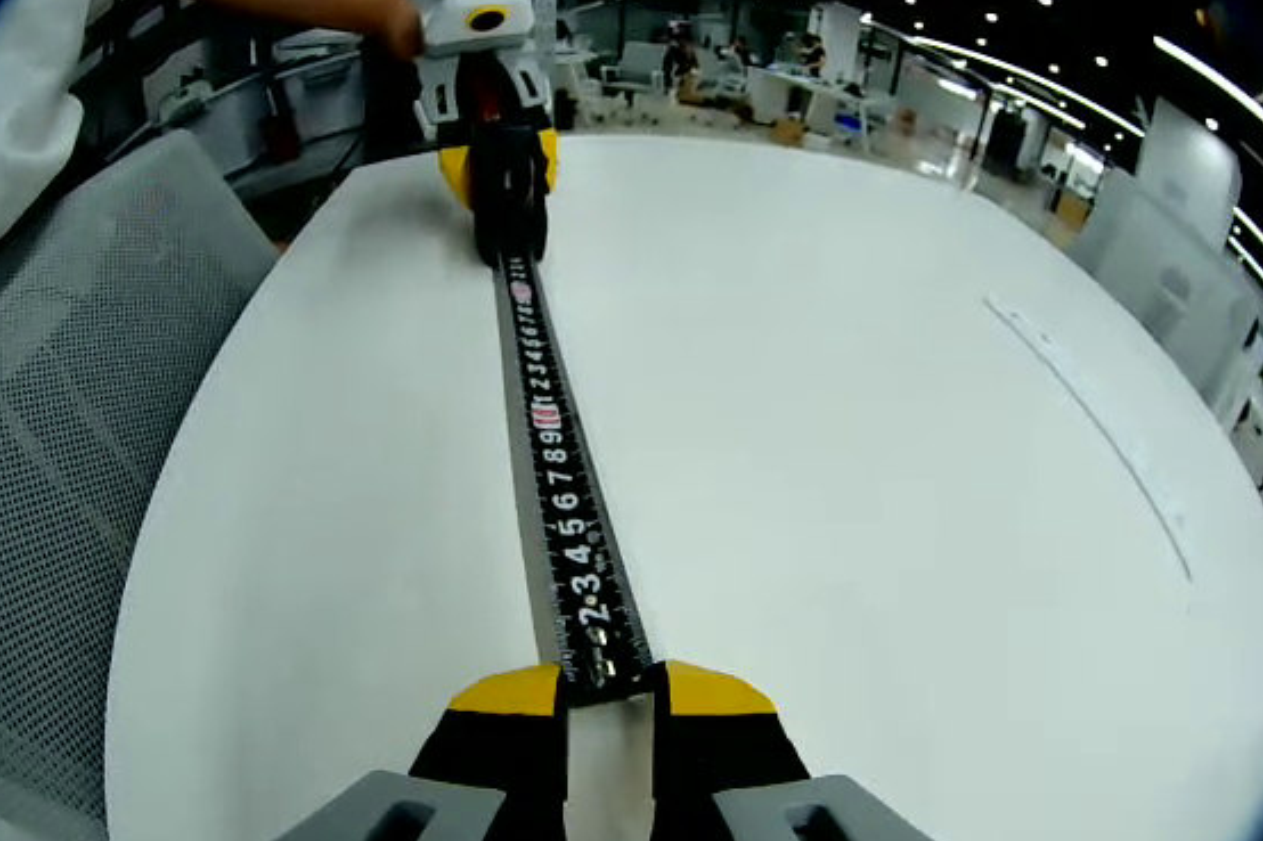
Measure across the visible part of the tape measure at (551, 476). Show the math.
Physical size: about 2.7 cm
Endpoints: (517, 485), (590, 468)
Size in the image = sqrt((590 - 517)^2 + (485 - 468)^2) = 75 px
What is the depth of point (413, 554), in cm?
14.6
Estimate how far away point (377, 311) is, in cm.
25.6
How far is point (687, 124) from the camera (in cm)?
371.8
